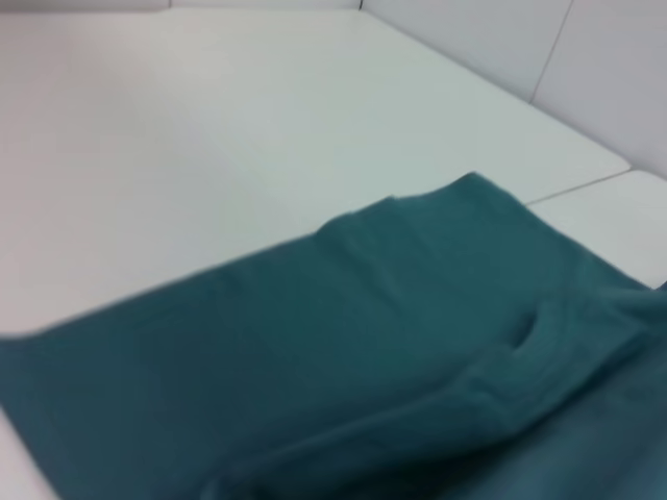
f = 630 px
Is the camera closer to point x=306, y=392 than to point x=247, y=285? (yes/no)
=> yes
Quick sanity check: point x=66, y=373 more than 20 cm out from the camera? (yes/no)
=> yes
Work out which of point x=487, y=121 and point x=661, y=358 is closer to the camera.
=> point x=661, y=358
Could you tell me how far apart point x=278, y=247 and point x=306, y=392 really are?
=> 15.6 cm
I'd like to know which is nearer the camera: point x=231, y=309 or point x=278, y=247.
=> point x=231, y=309
